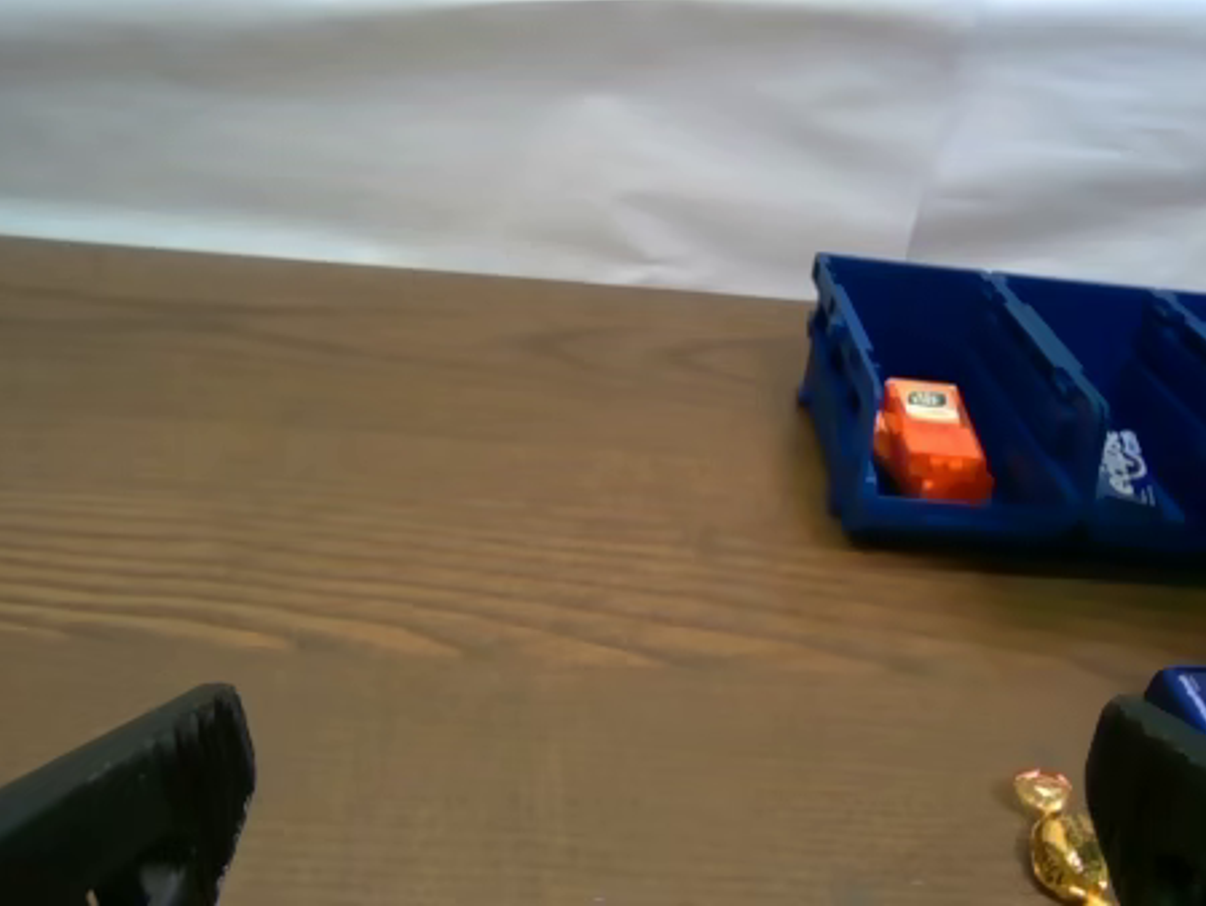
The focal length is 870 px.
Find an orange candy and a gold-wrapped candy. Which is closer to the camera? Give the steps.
Orange candy: pixel (928, 451), depth: about 38.8 cm
Gold-wrapped candy: pixel (1073, 856), depth: about 26.5 cm
Comparison: 26.5 < 38.8
Closer to the camera: gold-wrapped candy
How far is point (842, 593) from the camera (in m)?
0.371
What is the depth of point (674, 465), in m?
0.442
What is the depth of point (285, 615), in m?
0.330
